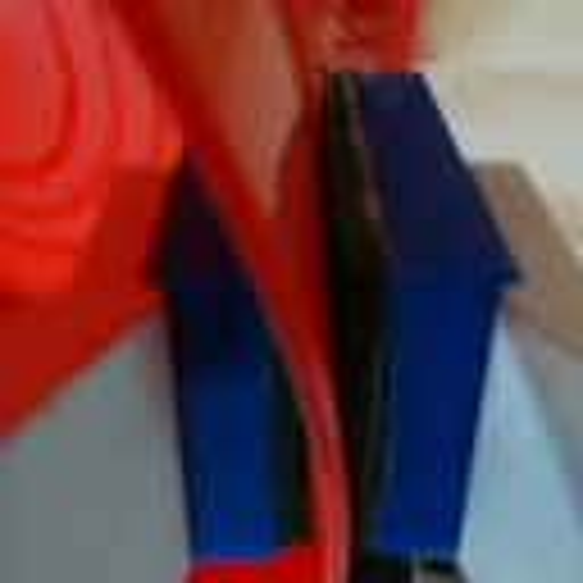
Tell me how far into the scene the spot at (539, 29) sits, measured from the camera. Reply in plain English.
It's roughly 12.8in from the lens.

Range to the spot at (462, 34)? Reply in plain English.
That's 12.8in.

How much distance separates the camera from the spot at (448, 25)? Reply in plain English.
Estimated at 12.7in.

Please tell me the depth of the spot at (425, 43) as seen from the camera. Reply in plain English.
Somewhere near 12.9in.

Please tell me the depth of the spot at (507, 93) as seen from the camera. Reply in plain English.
Roughly 13.7in from the viewpoint.

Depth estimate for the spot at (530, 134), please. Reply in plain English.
Close to 14.4in.

